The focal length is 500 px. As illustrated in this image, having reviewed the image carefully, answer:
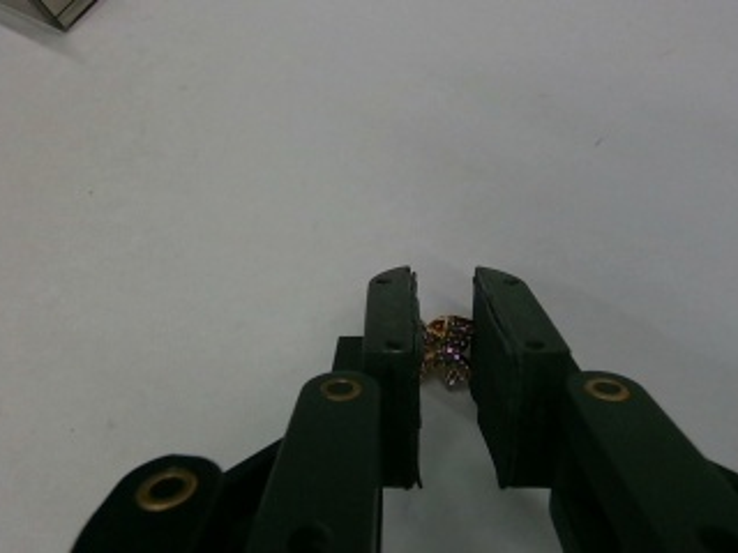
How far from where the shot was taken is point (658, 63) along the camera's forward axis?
0.141 m

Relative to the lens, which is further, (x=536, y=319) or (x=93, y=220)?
(x=93, y=220)

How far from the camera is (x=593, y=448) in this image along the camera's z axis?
2.34 inches

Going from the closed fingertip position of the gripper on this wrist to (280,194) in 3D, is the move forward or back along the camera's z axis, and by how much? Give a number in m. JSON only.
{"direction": "forward", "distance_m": 0.027}

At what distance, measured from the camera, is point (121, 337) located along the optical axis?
5.01 inches

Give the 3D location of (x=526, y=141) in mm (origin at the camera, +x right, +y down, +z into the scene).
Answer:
(44, -37, 136)

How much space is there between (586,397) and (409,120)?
0.329 ft

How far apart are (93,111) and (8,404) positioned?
0.090 metres

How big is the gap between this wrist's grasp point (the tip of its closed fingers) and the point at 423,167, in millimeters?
44

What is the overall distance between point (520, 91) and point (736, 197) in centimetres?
6.4

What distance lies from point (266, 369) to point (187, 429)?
0.021 m

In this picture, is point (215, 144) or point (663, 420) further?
point (215, 144)

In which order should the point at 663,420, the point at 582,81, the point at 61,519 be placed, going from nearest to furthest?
the point at 663,420 < the point at 61,519 < the point at 582,81

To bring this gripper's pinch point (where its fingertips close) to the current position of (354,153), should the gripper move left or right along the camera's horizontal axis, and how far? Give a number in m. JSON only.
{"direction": "left", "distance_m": 0.019}

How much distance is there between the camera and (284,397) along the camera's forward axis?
0.379ft

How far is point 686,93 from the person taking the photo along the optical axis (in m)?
0.136

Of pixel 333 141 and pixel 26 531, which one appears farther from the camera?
pixel 333 141

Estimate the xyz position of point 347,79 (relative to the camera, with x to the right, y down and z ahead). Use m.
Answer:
(-0.006, -0.060, 0.153)

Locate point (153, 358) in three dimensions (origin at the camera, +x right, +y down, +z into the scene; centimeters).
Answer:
(-5.2, 2.0, 12.4)

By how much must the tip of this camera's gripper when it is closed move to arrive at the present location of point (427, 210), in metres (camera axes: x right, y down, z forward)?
(0.000, -0.024, 0.019)

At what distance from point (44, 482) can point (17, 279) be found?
55mm

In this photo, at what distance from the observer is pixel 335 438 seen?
6.1 centimetres

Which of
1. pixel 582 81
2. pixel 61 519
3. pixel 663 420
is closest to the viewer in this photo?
pixel 663 420

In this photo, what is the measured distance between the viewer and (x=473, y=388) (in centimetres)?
9.0

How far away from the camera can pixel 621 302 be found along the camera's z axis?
114 millimetres

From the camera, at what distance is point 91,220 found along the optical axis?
0.471 ft

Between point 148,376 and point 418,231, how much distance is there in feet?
0.244
